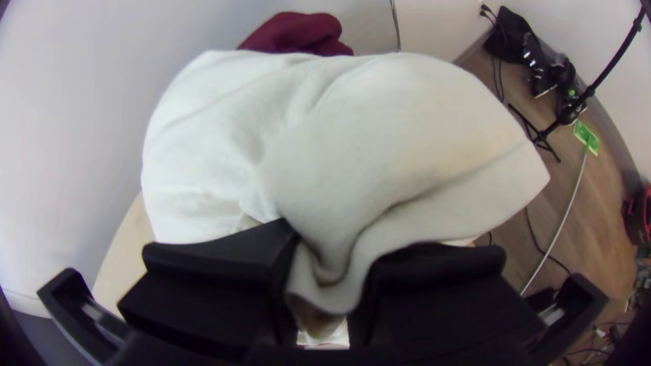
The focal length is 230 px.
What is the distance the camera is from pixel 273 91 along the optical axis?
108 millimetres

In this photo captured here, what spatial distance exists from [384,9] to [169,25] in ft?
1.508

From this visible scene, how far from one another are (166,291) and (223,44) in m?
0.384

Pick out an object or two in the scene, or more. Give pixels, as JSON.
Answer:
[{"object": "white cloth", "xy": [380, 136]}]

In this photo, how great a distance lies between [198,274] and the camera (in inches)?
1.42

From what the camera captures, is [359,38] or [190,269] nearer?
[190,269]

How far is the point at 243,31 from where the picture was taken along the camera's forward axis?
0.328 metres

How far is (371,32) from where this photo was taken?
50.5 centimetres

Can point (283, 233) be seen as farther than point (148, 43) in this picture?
No

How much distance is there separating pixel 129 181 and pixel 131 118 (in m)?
0.162

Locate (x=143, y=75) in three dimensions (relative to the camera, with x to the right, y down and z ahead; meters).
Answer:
(-0.285, -0.124, 0.264)

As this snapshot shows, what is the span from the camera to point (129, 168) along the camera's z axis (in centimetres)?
34.8

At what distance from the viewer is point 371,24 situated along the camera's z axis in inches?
19.02

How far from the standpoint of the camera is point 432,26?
0.610m

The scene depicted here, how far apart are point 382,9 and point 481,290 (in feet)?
1.905

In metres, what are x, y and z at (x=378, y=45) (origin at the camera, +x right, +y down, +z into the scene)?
(0.138, -0.289, 0.552)

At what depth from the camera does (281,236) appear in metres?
0.066

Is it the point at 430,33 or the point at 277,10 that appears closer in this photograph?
the point at 277,10
